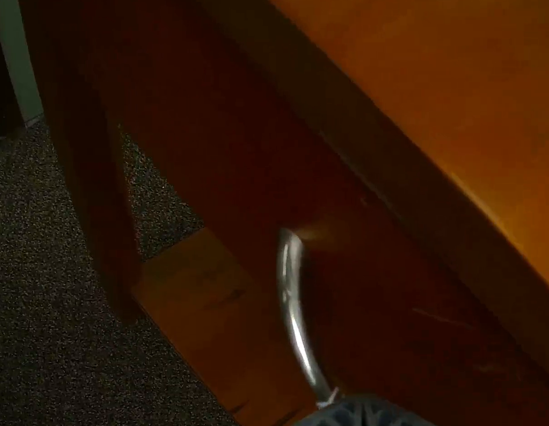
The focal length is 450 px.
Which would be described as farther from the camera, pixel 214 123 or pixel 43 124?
pixel 43 124

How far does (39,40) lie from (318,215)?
22.3 cm

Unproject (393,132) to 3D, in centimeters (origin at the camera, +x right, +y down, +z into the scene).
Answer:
(2.2, -1.6, 8.4)

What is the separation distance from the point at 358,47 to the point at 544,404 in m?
0.088

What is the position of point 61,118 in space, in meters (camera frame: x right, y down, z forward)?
(-0.139, -0.062, 0.305)

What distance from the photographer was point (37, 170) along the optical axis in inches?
29.86

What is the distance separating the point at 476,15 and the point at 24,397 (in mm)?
672

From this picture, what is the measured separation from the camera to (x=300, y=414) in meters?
0.517

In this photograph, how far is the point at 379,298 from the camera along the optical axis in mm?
118

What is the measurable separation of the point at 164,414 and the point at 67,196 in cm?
37.8

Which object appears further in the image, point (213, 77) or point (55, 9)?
point (55, 9)

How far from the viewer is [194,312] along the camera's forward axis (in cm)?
56.3

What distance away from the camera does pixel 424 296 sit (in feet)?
0.334

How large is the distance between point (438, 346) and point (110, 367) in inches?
23.81

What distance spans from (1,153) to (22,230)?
0.156 m

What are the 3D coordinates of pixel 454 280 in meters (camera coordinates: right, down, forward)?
(0.039, 0.014, 0.091)

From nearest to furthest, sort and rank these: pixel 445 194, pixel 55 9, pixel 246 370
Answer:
pixel 445 194
pixel 55 9
pixel 246 370

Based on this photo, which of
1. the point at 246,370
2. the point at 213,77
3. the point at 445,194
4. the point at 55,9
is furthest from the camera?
the point at 246,370

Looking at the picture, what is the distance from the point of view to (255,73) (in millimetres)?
113

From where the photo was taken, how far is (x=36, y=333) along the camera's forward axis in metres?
0.623

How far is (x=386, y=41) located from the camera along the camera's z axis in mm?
95

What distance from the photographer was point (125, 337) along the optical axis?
25.31 inches

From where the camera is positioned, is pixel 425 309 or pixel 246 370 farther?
pixel 246 370
